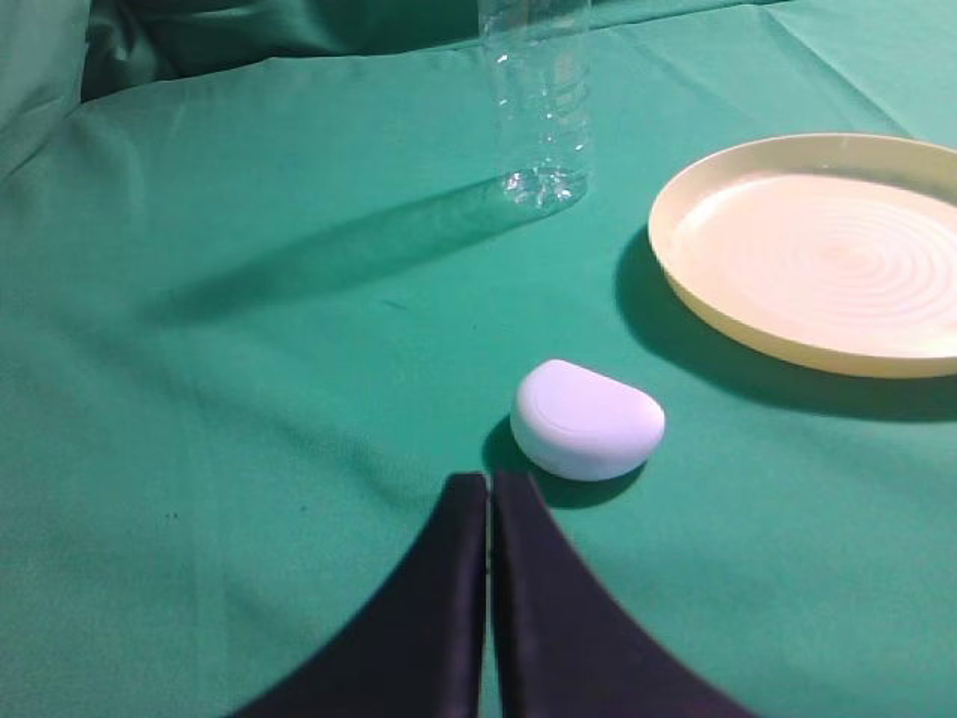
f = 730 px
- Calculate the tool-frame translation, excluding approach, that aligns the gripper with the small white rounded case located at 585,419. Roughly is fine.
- 36 mm right; 54 mm down
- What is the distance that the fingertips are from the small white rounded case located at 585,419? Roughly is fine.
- About 155 mm
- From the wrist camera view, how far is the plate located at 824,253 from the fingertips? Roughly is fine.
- About 301 mm
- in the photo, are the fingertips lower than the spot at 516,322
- Yes
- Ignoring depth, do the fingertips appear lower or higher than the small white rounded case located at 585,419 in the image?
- Lower
